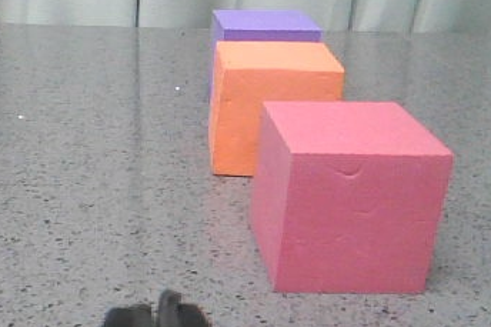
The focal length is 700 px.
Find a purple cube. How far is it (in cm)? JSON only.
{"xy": [231, 24], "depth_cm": 44.6}
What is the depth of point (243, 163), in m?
0.373
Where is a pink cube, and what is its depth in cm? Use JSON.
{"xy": [353, 174], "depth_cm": 25.7}
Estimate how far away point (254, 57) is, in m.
0.372
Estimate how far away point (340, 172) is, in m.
0.257
